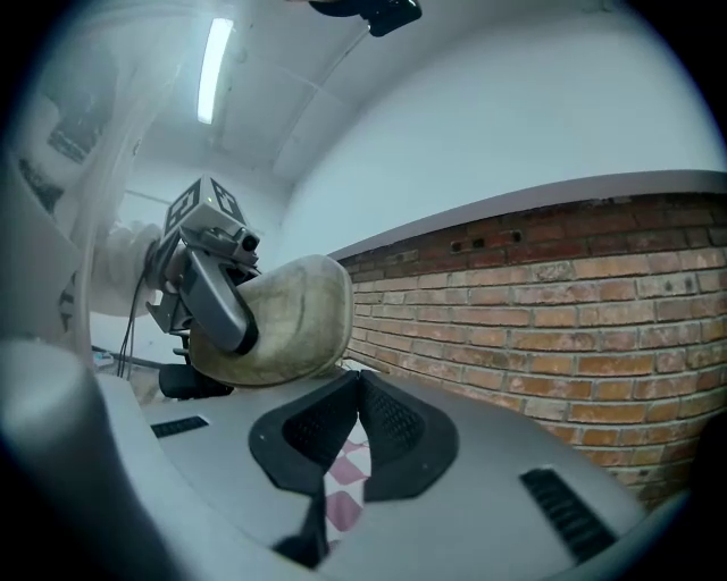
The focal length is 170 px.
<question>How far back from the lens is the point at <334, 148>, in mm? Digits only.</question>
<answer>1473</answer>
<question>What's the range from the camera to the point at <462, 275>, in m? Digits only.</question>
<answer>0.512</answer>
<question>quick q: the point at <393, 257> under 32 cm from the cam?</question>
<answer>no</answer>
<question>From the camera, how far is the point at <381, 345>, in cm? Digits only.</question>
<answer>69.9</answer>
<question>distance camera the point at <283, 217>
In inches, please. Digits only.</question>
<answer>90.6</answer>
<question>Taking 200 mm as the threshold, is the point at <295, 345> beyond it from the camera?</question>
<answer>no</answer>
